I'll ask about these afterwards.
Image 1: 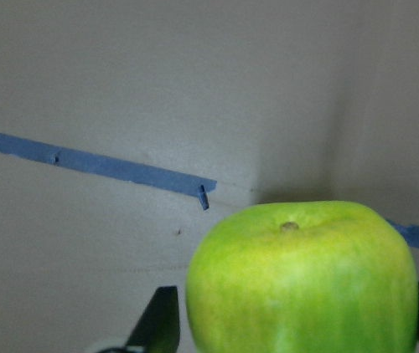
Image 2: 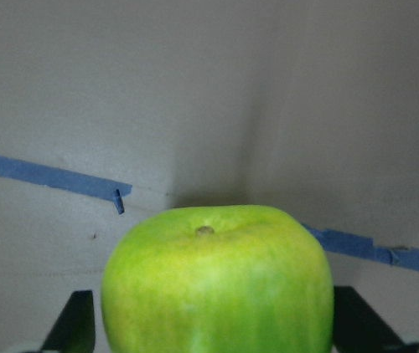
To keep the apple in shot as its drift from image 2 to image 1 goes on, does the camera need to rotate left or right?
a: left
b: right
b: right
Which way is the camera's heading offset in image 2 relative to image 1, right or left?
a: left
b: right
b: right
